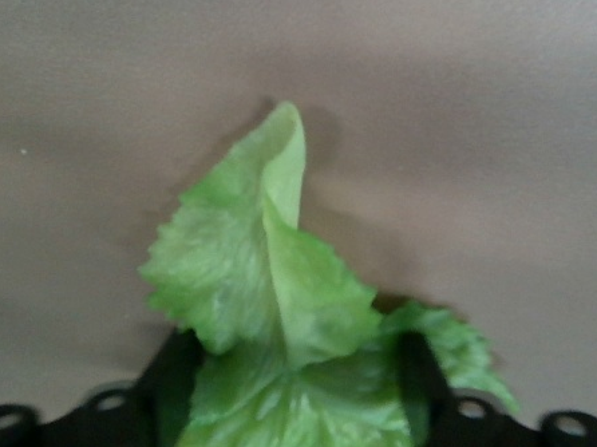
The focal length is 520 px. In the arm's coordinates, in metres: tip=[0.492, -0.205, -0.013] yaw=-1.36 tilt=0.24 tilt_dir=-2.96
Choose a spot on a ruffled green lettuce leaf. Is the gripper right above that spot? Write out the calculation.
Ruffled green lettuce leaf: pixel (288, 359)
Where the gripper would land: (303, 353)
Gap right in the picture ≈ -0.002 m
Gap up in the picture ≈ 0.020 m
Picture right, in the arm's axes = (cos(yaw), sin(yaw)) = (cos(-1.36), sin(-1.36)) = (0.209, -0.978)
Picture up, in the arm's axes = (-sin(yaw), cos(yaw)) = (0.978, 0.209)
Move = gap right * picture right + gap up * picture up = -0.002 * (0.209, -0.978) + 0.020 * (0.978, 0.209) = (0.019, 0.006) m
Target = tip + move = (0.492, -0.205) + (0.019, 0.006) = (0.511, -0.199) m
Distance to move = sqrt(0.019^2 + 0.006^2) = 0.01992 m
Lined up (within 0.02 m)? 0.01992 < 0.02, so yes
